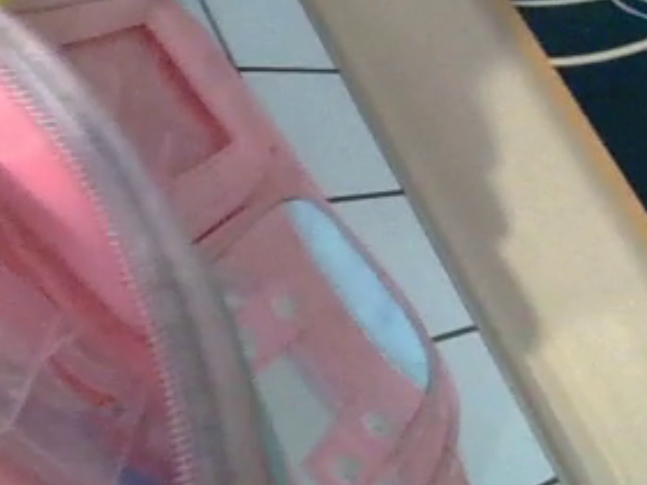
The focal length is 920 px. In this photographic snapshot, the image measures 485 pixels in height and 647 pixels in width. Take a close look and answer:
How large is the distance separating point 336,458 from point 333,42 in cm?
39.6

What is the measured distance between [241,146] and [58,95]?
0.272 meters

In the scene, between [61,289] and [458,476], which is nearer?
[61,289]

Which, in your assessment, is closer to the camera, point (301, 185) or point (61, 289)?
point (61, 289)

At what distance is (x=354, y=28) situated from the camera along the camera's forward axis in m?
0.678

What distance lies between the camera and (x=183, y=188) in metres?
0.371

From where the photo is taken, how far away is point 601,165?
0.577m

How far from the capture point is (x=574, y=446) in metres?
0.600

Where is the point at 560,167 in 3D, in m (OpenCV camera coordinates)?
(0.144, -0.047, 0.593)

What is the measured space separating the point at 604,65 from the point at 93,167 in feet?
1.573

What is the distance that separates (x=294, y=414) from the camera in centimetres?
34.5

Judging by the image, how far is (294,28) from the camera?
643 millimetres

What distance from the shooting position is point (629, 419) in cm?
58.0

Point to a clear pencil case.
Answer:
[21,396]

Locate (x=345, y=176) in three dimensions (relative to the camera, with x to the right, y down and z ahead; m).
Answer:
(0.012, -0.042, 0.590)

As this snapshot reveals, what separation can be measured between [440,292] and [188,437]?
455mm

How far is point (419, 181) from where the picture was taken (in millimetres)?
645
